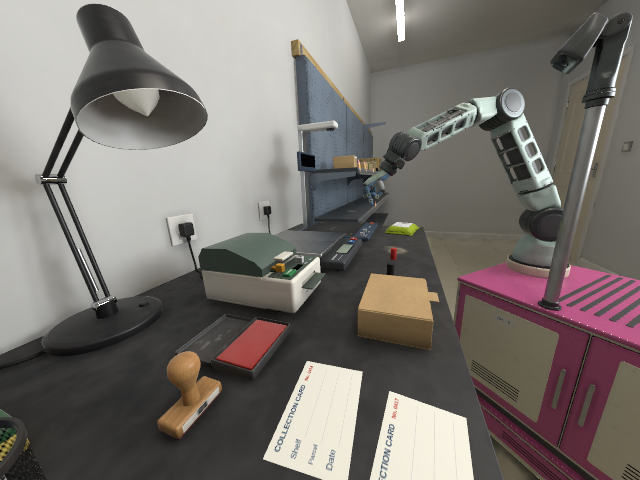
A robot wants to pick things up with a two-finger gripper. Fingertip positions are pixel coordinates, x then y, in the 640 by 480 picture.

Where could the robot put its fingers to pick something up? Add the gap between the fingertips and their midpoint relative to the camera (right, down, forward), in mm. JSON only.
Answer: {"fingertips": [[158, 393], [211, 368]], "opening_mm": 51, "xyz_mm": [-146, 153, 250]}

